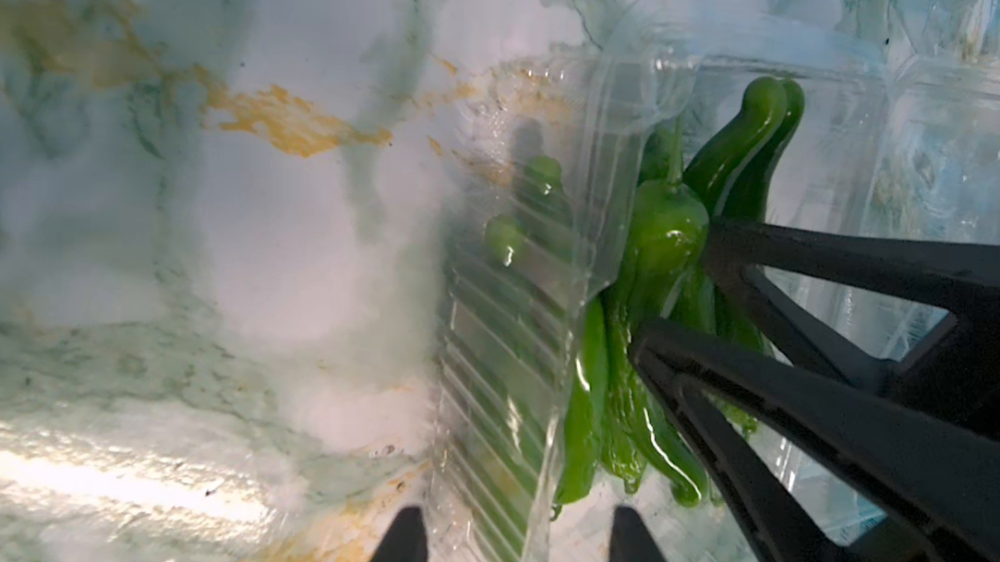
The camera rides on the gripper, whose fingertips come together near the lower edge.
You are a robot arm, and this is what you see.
(1) how far ahead of the gripper tips is the pepper at pixel [583, 425] along its axis
[A] 63 millimetres
[B] 98 millimetres
Solution: [A]
(2) How far across, left or right, is the pepper at pixel [583, 425] from the jaws?
[A] right: 22 millimetres
[B] left: 22 millimetres
Solution: [A]
